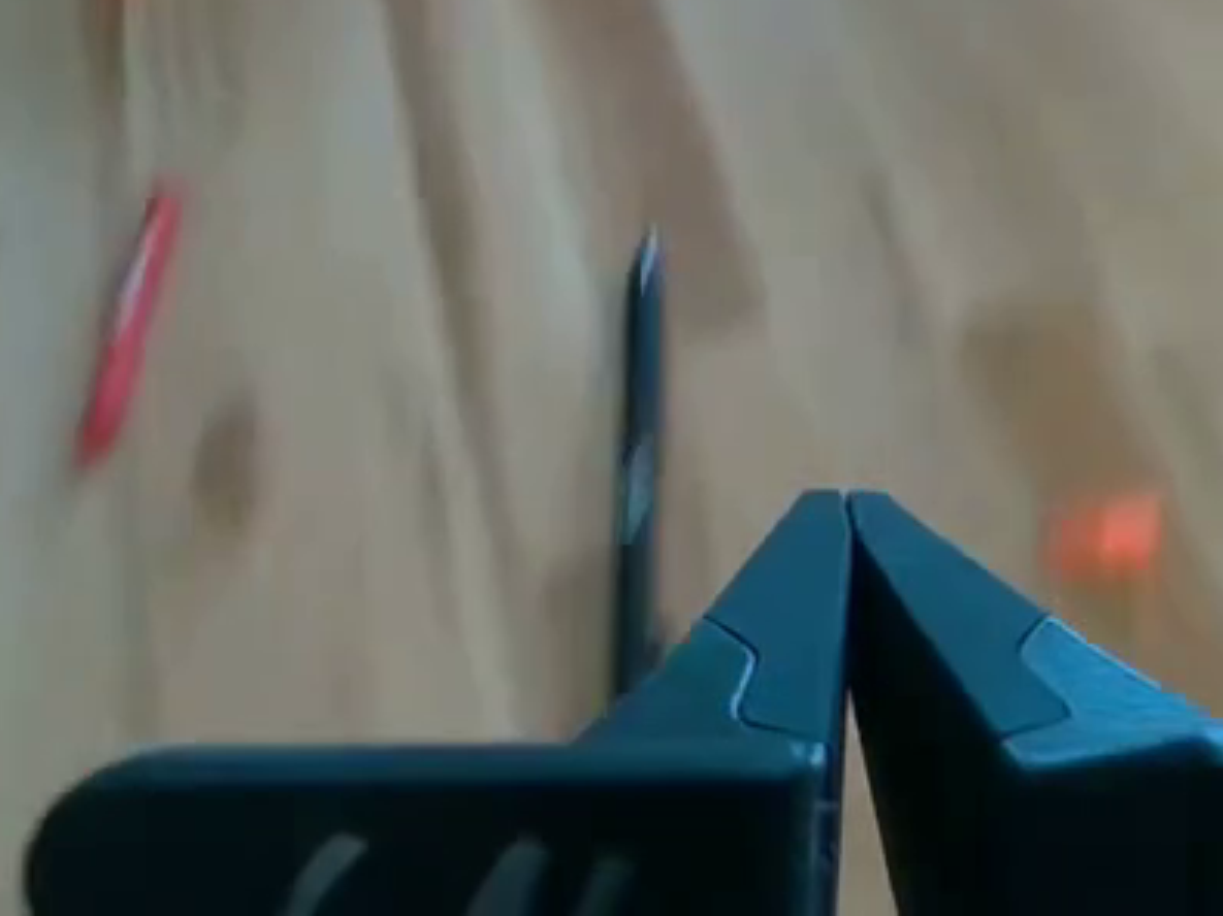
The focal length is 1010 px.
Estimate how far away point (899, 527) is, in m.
0.095
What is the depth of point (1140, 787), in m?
0.041
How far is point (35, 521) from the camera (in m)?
0.264
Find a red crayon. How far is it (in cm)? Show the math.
Location: (125, 320)
Edges: (93, 462), (167, 190)
Size in pixels = √((167 − 93)² + (462 − 190)²) = 282 px
Physical size ≈ 8.3 cm
Depth = focal length × physical size ÷ size in pixels = 1010 × 8.3 ÷ 282 = 29.7 cm
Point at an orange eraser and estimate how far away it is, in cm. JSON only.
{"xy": [1106, 536], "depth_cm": 23.7}
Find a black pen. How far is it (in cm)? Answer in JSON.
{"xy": [639, 434], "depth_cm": 25.4}
